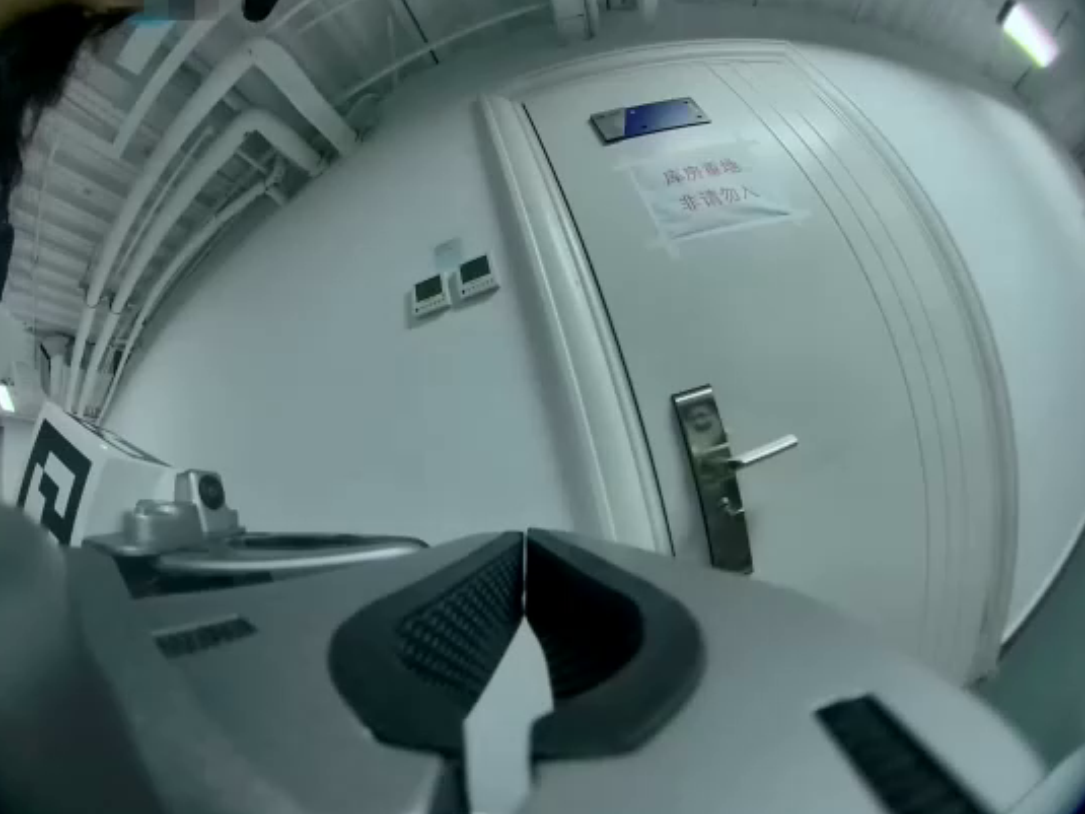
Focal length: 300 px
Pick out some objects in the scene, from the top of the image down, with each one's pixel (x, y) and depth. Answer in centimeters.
- white paper sign: [700, 191], 51.3 cm
- white wall thermostat: [475, 277], 59.7 cm
- white wall thermostat: [428, 297], 61.8 cm

